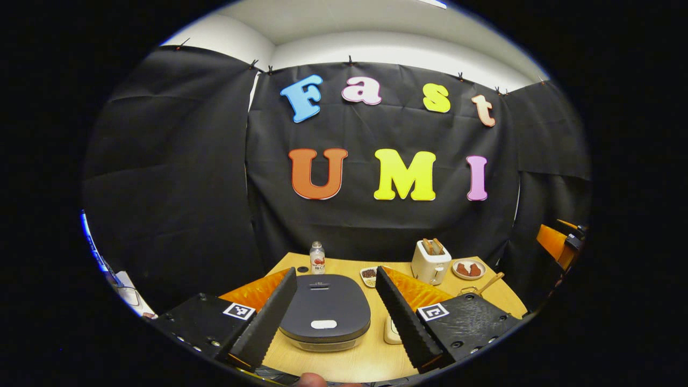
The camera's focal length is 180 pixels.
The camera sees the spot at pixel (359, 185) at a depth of 84.9 centimetres.
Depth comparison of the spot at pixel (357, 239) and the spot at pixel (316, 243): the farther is the spot at pixel (357, 239).
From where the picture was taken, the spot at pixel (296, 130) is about 84.6 centimetres away.
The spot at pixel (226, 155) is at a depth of 71.1 centimetres.
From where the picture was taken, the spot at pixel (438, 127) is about 75.4 centimetres away.
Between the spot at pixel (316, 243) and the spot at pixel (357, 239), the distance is 28.7 centimetres.
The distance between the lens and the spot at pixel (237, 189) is 80.1 centimetres.
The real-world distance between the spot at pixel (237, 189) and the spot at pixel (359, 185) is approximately 65.3 centimetres.
